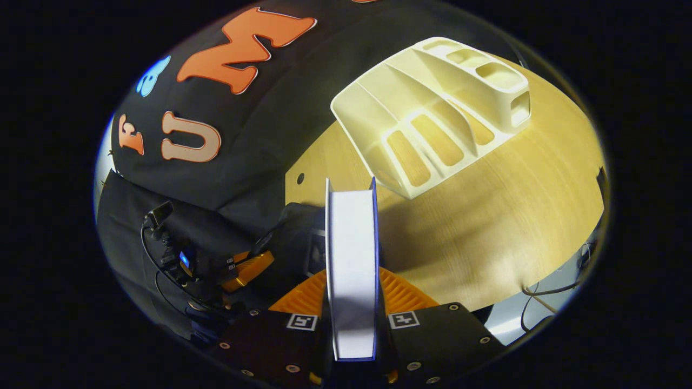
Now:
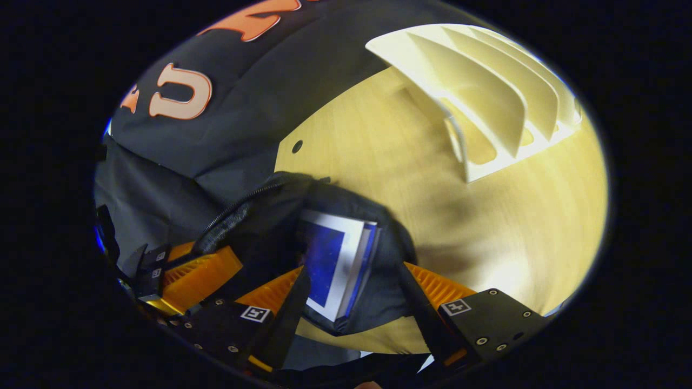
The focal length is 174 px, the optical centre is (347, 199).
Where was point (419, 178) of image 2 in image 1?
[382, 201]
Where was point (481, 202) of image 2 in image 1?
[423, 214]
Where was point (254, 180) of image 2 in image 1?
[269, 207]
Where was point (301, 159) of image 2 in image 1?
[305, 189]
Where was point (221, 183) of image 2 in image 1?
[241, 212]
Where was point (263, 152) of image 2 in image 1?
[272, 183]
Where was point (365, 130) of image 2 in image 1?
[347, 166]
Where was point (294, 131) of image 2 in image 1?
[296, 164]
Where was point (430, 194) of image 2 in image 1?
[390, 212]
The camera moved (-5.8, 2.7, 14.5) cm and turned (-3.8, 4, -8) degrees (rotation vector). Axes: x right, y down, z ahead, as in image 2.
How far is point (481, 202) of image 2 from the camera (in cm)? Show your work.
Match in image 1: (423, 214)
Lens distortion: too large to triangulate
Depth by eye ≈ 18.0 cm
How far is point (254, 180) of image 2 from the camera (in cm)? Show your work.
Match in image 1: (269, 207)
Lens distortion: too large to triangulate
Depth by eye ≈ 83.5 cm
